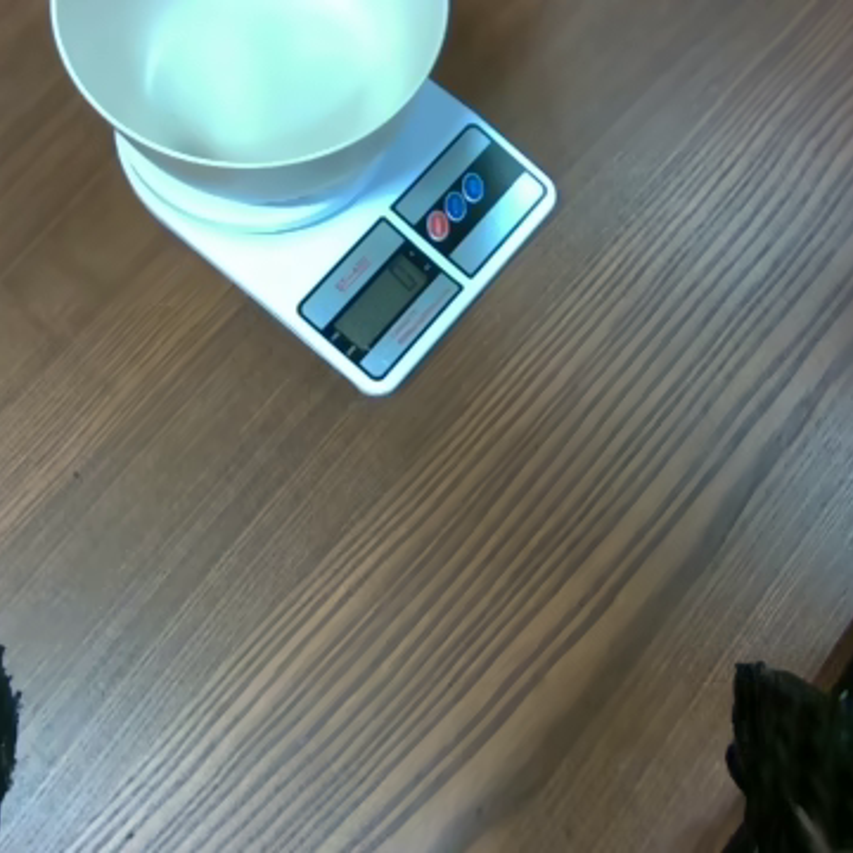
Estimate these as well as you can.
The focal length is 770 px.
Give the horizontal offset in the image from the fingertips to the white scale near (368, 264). left 0.010 meters
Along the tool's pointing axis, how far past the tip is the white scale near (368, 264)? 0.311 meters
